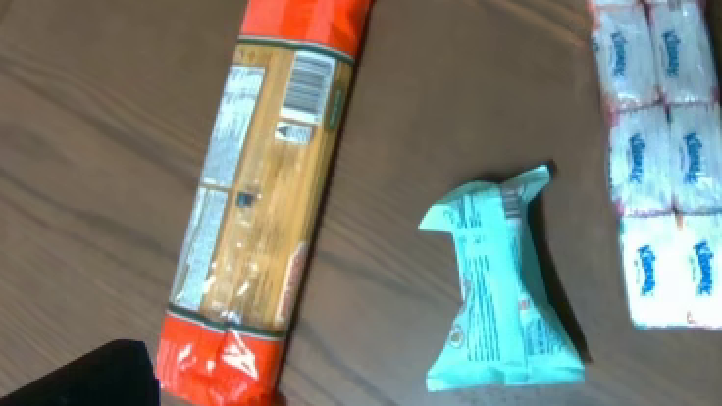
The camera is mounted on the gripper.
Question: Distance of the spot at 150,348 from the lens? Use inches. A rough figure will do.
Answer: 18

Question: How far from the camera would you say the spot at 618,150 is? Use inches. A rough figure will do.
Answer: 12

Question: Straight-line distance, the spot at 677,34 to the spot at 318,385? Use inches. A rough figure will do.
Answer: 12

